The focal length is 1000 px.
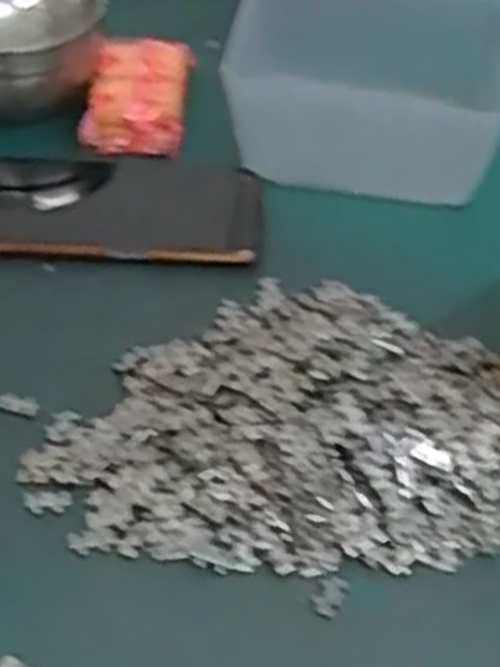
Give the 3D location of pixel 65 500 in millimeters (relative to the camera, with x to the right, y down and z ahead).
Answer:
(-78, 72, 429)

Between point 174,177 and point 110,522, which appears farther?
point 174,177

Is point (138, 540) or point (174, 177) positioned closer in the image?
point (138, 540)

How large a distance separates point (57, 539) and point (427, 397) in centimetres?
16.9

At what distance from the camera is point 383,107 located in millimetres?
573

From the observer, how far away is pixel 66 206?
64.7cm

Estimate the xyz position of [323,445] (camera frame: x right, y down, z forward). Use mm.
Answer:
(32, 48, 427)

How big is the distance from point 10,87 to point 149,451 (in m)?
0.26

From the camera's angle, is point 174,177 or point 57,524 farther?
point 174,177

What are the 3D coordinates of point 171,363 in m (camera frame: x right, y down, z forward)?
(-0.036, 0.015, 0.479)

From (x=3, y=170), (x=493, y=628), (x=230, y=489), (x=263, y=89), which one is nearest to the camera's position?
(x=493, y=628)

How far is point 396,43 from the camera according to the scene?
63.4 centimetres

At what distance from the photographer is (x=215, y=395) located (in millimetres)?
448

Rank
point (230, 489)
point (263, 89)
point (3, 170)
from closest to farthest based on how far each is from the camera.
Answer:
1. point (230, 489)
2. point (263, 89)
3. point (3, 170)

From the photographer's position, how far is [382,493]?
0.42 meters

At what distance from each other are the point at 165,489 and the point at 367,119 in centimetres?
25.8

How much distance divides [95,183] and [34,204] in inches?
1.55

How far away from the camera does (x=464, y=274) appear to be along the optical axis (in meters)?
0.89

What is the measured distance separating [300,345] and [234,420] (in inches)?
1.90

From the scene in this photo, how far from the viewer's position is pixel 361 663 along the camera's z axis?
0.37m

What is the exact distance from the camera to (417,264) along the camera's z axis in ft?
2.95

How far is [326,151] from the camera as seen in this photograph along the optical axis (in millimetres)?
585

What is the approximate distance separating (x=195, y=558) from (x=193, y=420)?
0.06 meters
